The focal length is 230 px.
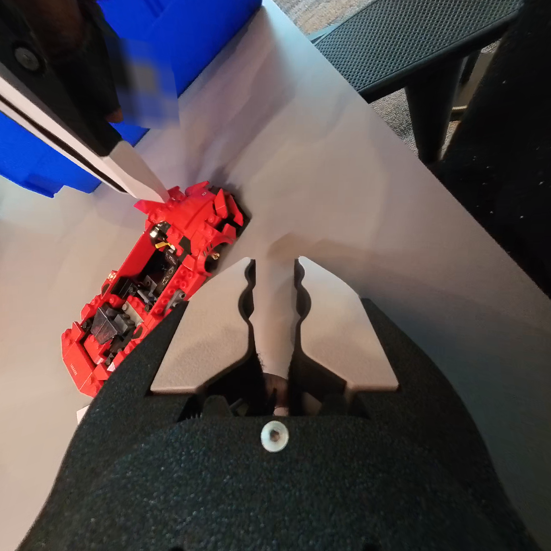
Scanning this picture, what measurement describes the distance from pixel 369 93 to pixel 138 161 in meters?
0.198

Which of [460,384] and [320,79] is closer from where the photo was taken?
[460,384]

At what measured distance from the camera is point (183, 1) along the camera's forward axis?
0.187 m

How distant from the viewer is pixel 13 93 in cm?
8.7

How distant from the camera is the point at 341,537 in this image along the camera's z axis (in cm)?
3.7

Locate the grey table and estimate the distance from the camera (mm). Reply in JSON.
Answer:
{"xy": [343, 193], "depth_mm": 151}

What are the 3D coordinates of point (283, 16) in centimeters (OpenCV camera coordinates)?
(0.8, -23.1, 20.6)

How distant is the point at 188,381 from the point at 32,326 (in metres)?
0.310

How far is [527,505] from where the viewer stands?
0.094 m

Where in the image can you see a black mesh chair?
(402, 38)

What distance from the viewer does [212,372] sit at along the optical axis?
6.7cm

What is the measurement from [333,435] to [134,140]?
311mm

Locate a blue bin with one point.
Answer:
(178,44)

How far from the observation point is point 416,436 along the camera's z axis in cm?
5.3

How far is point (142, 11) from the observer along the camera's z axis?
17.8 centimetres

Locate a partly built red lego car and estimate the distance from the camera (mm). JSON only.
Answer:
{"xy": [155, 283], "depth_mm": 188}

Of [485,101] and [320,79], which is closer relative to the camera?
[485,101]

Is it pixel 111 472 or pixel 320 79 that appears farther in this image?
pixel 320 79

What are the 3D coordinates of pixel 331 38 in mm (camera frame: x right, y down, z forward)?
(54, -227, 222)

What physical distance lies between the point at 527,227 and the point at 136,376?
173mm

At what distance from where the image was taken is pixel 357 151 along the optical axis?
15.4 centimetres
